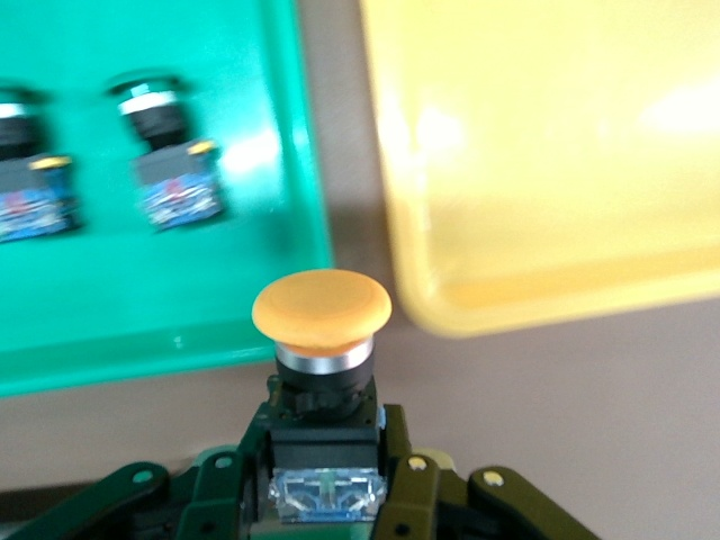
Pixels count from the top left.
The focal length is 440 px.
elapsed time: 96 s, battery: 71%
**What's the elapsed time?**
The elapsed time is 96 seconds.

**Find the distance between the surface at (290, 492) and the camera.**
Roughly 13.7 cm.

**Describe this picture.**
A gripper holds an orange-capped push button near a green tray with two dark-topped buttons and an empty yellow tray.

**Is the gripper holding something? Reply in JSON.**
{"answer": "yes"}

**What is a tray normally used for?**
Holding or carrying items

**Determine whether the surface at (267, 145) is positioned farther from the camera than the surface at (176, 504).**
Yes.

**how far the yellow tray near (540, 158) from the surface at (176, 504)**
They're about 25.4 cm apart.

